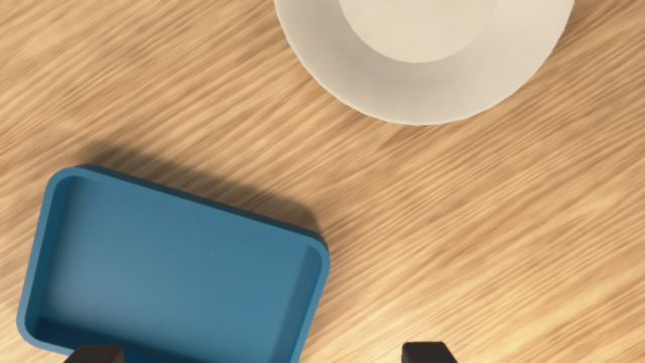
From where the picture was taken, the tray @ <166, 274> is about 33.0 cm away.
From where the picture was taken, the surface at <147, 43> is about 30.4 cm away.
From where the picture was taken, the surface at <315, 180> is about 32.5 cm away.
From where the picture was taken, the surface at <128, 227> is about 32.2 cm away.
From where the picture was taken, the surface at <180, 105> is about 31.2 cm away.
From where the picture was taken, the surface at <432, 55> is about 30.9 cm away.
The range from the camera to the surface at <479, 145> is 32.6 cm.
